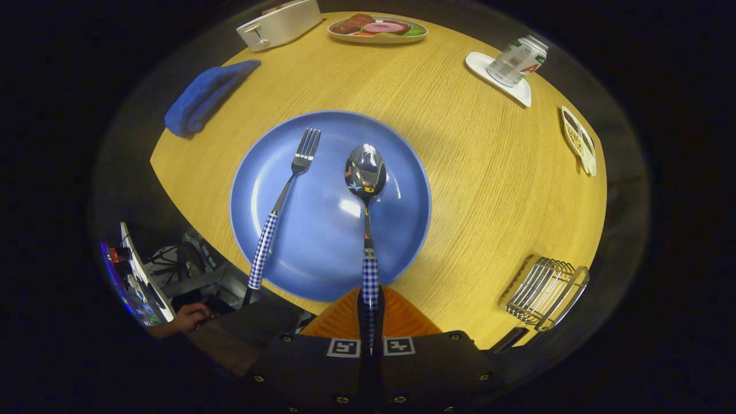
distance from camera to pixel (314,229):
184 mm
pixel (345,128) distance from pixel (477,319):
316 mm
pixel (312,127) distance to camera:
175 mm
